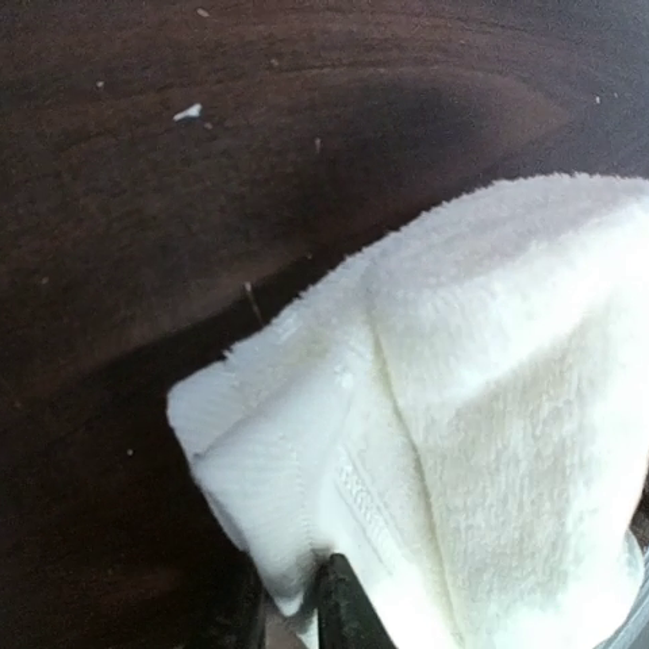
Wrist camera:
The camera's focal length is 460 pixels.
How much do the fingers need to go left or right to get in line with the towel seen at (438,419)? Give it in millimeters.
Right 27mm
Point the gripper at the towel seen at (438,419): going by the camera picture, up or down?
Up
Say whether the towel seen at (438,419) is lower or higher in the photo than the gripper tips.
Higher
